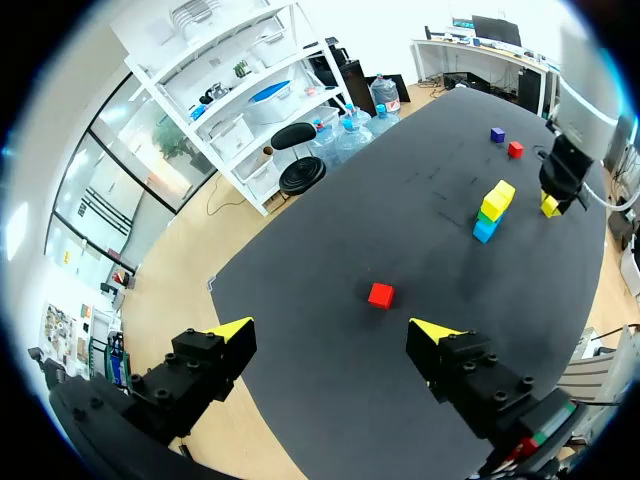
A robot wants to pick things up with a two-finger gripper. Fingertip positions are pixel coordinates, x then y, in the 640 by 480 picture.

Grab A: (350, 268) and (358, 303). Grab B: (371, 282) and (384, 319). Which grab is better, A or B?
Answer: B

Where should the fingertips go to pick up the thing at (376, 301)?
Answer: [[367, 294], [398, 302]]

